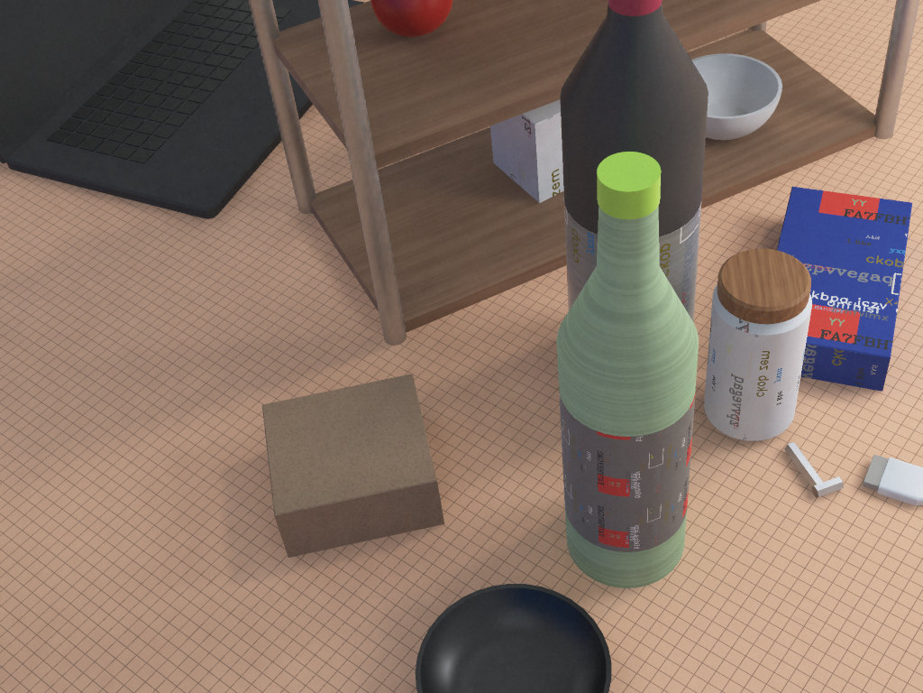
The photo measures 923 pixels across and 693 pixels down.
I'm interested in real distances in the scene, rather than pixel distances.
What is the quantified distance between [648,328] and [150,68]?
75.4cm

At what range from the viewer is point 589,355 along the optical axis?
2.109ft

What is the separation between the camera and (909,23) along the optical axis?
3.197ft

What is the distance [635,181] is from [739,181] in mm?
466

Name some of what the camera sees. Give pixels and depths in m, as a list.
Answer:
- box (848, 281): 0.893 m
- bowl (737, 94): 1.081 m

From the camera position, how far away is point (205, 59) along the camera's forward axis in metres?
1.214

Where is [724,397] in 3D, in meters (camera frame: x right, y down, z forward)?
(0.174, 0.034, 0.821)

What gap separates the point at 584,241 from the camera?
787 millimetres

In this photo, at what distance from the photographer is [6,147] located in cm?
113.1

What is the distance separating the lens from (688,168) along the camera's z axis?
0.741 m

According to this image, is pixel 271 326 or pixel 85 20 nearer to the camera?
pixel 271 326

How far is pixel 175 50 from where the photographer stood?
1230 millimetres

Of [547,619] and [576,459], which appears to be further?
[547,619]

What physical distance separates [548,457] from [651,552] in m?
0.125

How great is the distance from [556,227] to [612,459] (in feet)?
1.153

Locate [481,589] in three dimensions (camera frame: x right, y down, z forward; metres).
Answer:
(0.012, 0.149, 0.758)

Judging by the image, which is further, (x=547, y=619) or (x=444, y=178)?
(x=444, y=178)

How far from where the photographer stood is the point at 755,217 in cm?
100.2
